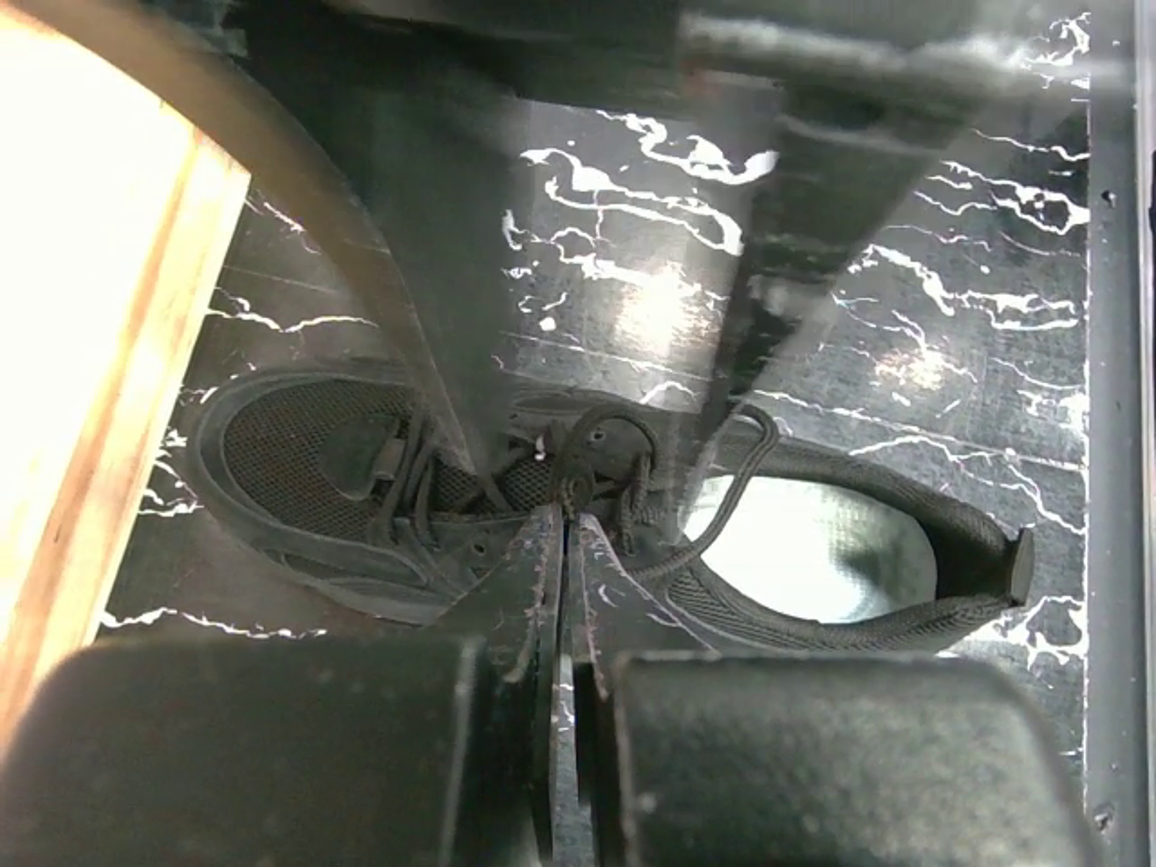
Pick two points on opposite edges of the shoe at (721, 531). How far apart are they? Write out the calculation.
True size ≈ 25.9 cm
Edge pixels: (188, 470), (1028, 566)
Size in the image = √((1028 - 188)² + (566 - 470)²) = 845 px
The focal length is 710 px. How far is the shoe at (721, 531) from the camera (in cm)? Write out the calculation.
Depth = focal length × true size / size in the image = 710 × 25.9 / 845 = 21.8 cm
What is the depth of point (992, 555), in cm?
19.2
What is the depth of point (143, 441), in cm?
28.4
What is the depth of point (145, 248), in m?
0.265
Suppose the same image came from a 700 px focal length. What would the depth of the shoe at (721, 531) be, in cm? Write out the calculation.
Depth = focal length × true size / size in the image = 700 × 25.9 / 845 = 21.5 cm
